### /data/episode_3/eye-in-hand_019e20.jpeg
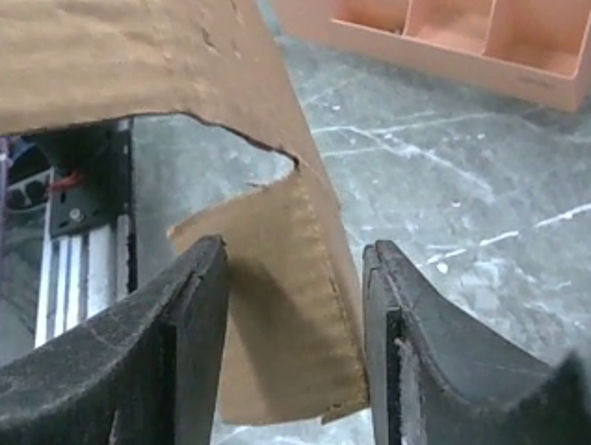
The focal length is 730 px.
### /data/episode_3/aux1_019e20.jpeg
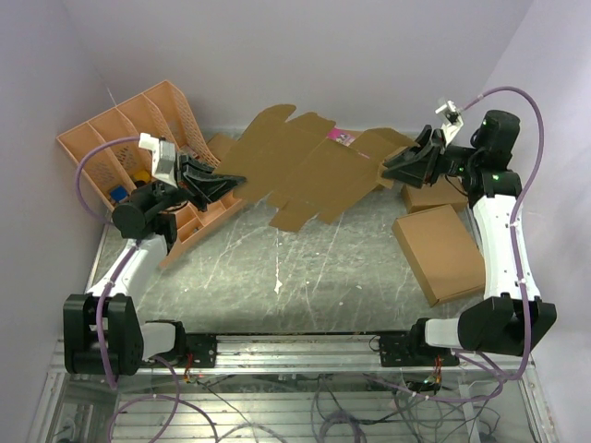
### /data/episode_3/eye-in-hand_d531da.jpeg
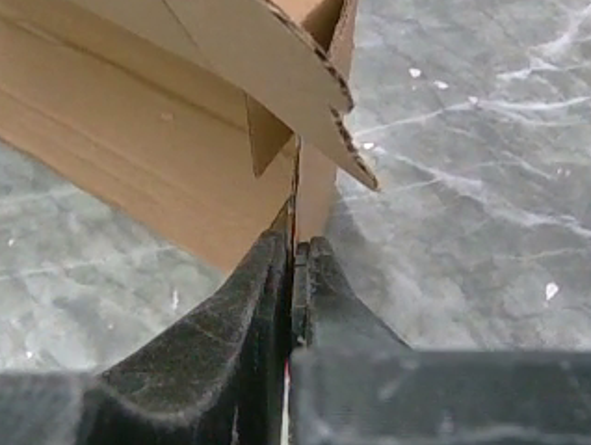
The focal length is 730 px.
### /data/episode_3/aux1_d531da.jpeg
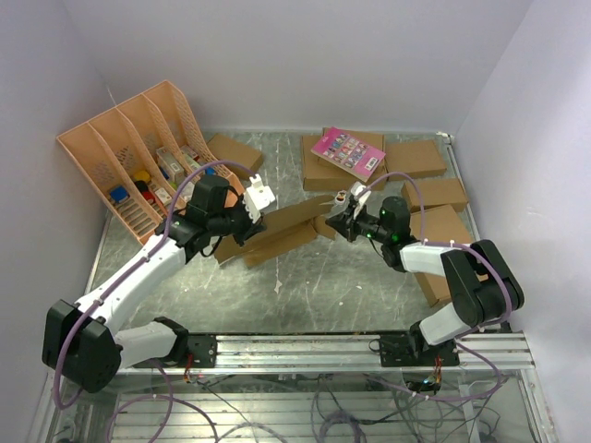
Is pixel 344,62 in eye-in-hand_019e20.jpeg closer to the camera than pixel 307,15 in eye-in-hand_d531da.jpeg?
No.

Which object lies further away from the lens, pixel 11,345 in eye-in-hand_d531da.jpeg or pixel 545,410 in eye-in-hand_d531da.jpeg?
Pixel 11,345 in eye-in-hand_d531da.jpeg.

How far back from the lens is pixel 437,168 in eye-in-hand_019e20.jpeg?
61.2 centimeters.

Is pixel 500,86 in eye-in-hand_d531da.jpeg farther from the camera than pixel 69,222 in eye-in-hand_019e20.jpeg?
No.

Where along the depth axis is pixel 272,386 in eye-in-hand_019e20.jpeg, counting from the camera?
14.9 centimeters.

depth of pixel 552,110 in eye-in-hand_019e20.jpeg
60.3 centimeters.

